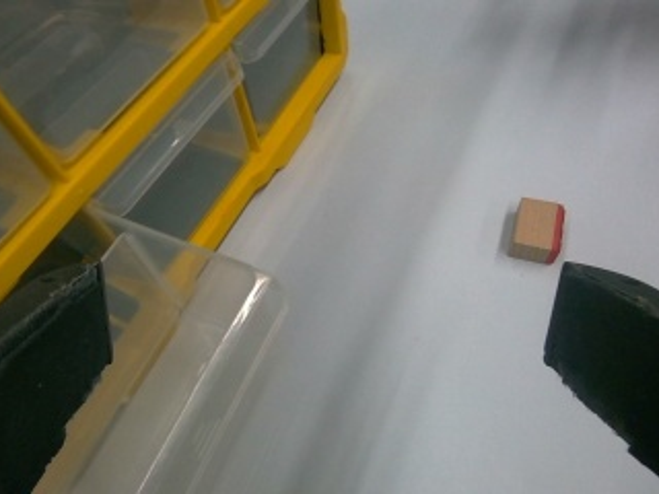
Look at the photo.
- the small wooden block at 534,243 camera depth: 25.2 cm
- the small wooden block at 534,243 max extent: 3.7 cm
